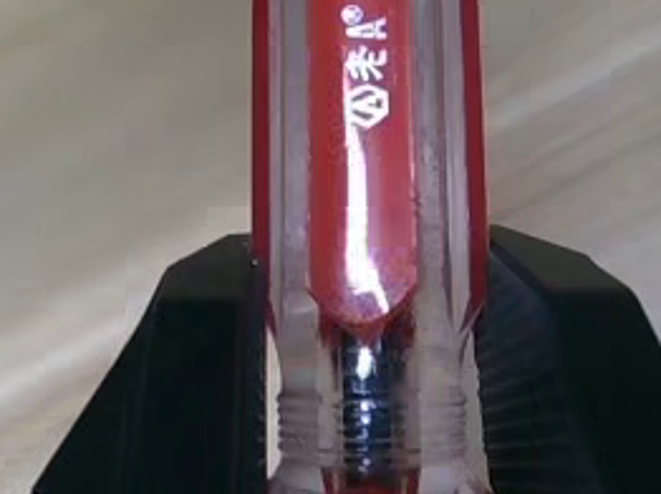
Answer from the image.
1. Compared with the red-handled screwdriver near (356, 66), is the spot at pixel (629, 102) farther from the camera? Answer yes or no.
Yes
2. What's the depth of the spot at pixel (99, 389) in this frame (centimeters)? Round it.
It's 7 centimeters away.
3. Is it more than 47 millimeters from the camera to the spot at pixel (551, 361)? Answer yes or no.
Yes
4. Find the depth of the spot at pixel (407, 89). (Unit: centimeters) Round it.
Approximately 9 centimeters.
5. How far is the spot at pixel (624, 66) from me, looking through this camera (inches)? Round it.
6 inches from the camera.
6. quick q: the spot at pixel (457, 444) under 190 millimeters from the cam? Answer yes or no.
Yes
